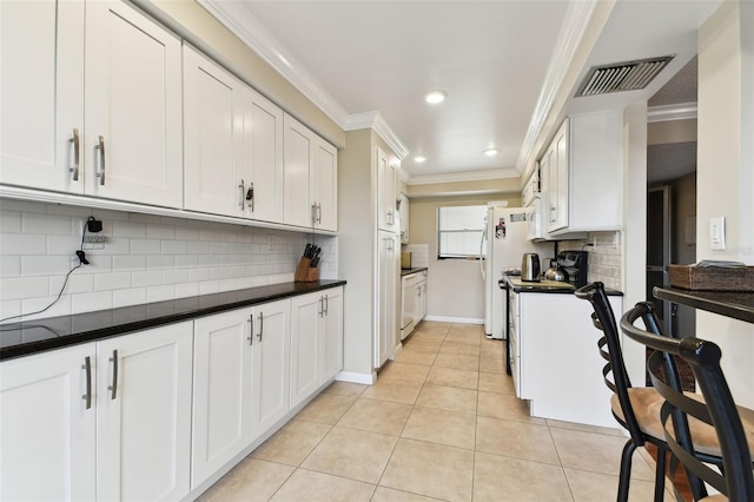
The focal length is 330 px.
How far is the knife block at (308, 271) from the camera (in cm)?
295.6
